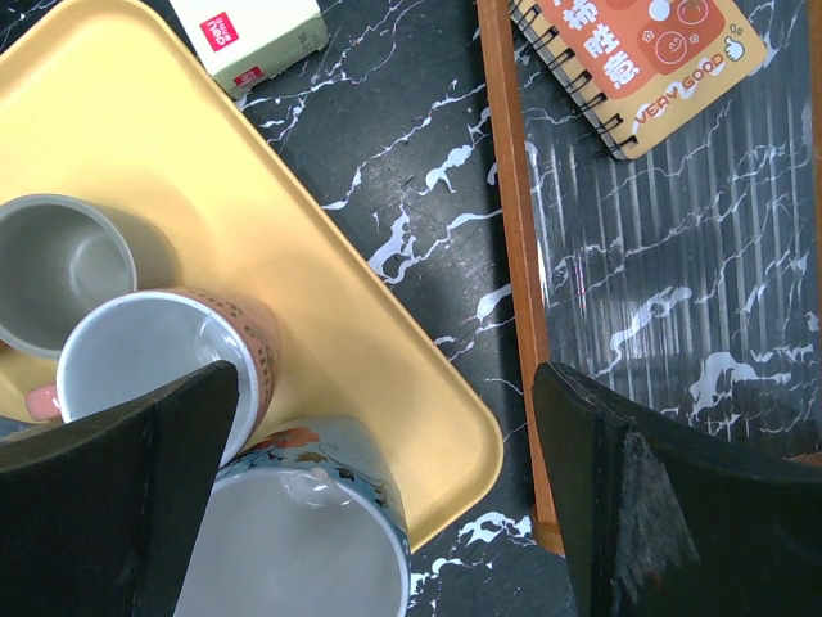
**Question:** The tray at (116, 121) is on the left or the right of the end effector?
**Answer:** left

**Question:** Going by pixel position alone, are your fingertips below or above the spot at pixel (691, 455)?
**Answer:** above

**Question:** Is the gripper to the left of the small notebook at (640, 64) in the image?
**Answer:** yes

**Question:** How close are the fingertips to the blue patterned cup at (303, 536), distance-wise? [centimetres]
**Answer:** 12.9 cm

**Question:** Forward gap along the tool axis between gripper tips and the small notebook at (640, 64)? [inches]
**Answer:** 6.0 in

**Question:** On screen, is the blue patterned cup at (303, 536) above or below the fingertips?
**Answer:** below

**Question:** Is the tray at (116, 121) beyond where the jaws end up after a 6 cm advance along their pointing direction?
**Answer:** yes

